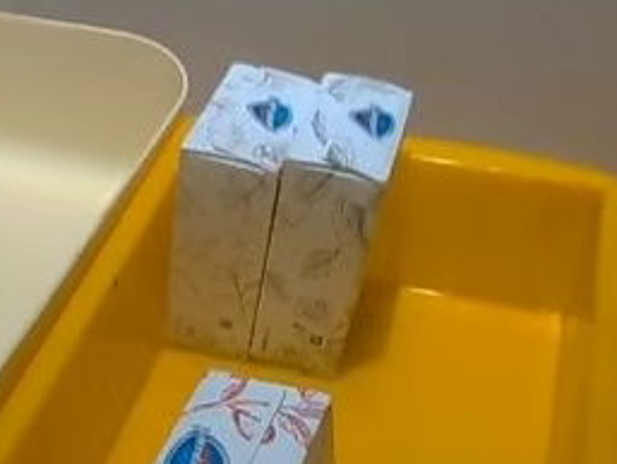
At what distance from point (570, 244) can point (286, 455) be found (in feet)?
0.662

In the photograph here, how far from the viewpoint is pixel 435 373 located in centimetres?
38.1

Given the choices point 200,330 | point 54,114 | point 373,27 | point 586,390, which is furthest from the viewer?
point 54,114

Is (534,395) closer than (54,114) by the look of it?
Yes

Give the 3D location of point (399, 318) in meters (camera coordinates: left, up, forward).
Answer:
(-0.038, -0.037, 0.403)

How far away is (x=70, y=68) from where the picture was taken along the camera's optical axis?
449 mm

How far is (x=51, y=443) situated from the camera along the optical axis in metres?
0.287

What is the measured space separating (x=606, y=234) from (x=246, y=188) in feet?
0.427

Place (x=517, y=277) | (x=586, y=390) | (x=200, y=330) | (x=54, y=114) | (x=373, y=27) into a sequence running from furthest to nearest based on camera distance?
(x=54, y=114), (x=373, y=27), (x=517, y=277), (x=200, y=330), (x=586, y=390)

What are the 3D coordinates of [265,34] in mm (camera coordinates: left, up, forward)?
(20, 89, 444)

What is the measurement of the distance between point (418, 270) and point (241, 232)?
4.10 inches

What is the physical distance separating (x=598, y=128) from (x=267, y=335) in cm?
17.3

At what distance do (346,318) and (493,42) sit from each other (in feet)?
0.463

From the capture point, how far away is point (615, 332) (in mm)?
307

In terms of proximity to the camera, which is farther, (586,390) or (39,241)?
(39,241)

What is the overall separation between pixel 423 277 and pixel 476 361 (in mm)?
45

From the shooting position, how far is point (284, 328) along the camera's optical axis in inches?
14.23

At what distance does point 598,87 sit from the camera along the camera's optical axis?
1.353 ft

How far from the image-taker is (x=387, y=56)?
0.433 meters

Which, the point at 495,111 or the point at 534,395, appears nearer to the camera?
the point at 534,395

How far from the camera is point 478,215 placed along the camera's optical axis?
15.25 inches

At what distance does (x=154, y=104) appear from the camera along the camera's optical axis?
43.6 cm

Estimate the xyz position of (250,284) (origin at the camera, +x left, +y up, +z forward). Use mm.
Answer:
(22, -20, 352)
